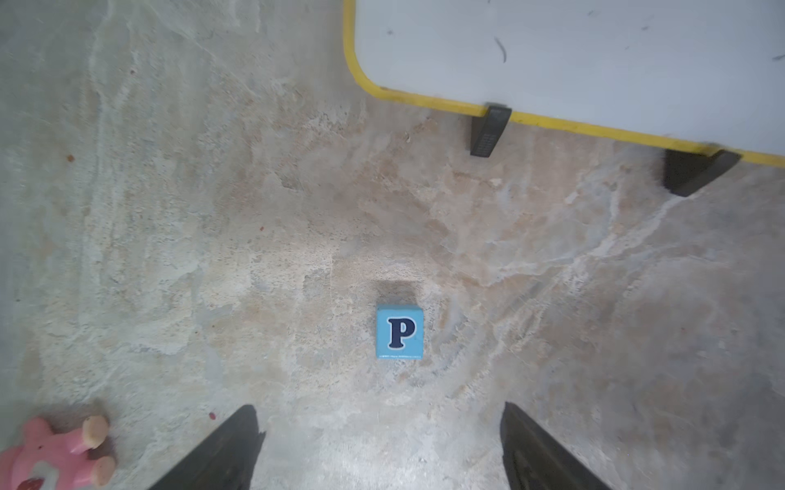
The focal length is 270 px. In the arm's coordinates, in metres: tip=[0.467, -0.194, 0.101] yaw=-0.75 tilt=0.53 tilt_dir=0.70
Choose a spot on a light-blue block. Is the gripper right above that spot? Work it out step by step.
Light-blue block: at (399, 319)
Spot straight below the gripper: (373, 348)
Error right in the picture ≈ 0.014 m
Error up in the picture ≈ 0.020 m
Picture right, in the arm's axes = (cos(yaw), sin(yaw)) = (cos(-0.75), sin(-0.75)) = (0.732, -0.682)
Picture up, in the arm's axes = (-sin(yaw), cos(yaw)) = (0.682, 0.732)
Move = error right × picture right + error up × picture up = 0.014 × (0.732, -0.682) + 0.020 × (0.682, 0.732) = (0.024, 0.005) m
Goal = tip + move = (0.467, -0.194) + (0.024, 0.005) = (0.491, -0.189) m
Length of the move = √(0.024² + 0.005²) = 0.025 m
Lined up (within 0.02 m)? 0.025 ≥ 0.02, so no
